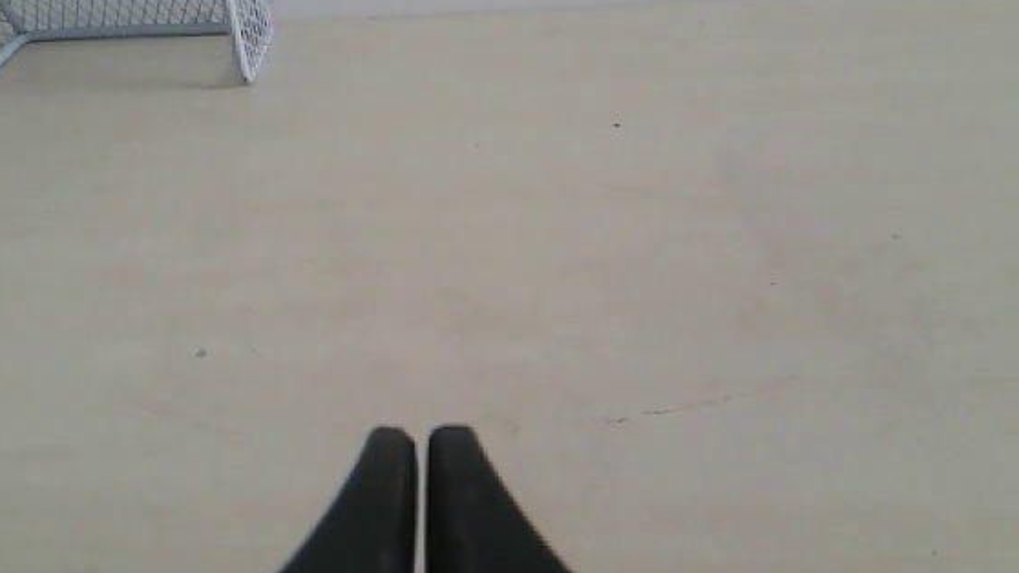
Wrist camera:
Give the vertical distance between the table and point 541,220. 0 millimeters
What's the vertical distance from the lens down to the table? 266 millimeters
